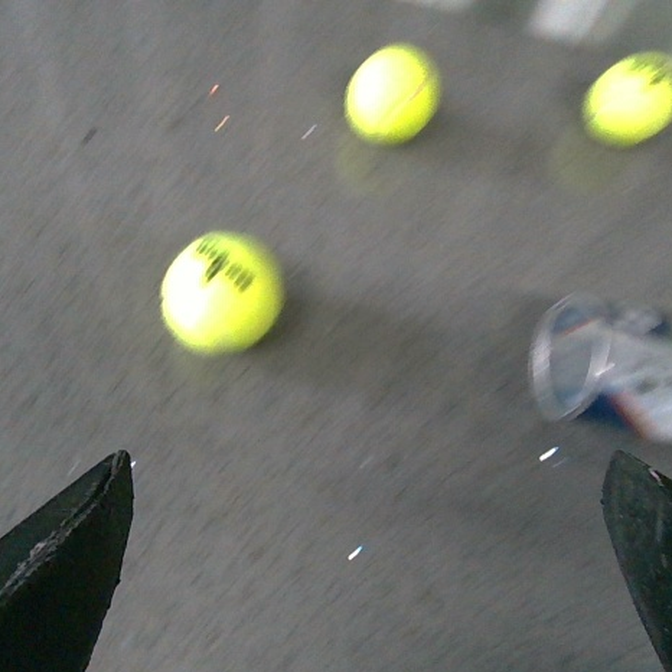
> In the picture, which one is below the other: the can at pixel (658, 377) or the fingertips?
the fingertips
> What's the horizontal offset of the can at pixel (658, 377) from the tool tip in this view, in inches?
right by 7.5 in
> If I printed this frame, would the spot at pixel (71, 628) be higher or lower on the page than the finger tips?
lower
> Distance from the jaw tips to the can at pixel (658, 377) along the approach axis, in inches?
7.9 in
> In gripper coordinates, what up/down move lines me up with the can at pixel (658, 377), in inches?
down by 4.2 in
